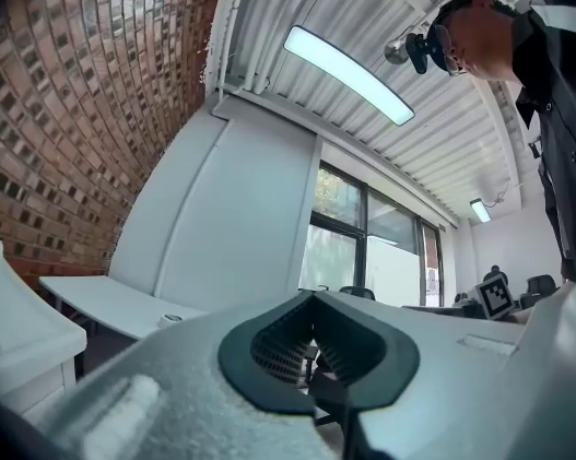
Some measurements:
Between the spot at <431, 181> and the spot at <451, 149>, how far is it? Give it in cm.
roughly 80.2 centimeters
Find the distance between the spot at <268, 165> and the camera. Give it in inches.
roughly 57.9 inches
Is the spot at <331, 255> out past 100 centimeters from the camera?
yes
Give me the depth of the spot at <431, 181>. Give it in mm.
roughly 2160 millimeters
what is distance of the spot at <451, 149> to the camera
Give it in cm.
roughly 144.6 centimeters
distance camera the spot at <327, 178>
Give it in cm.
roughly 210.9 centimeters
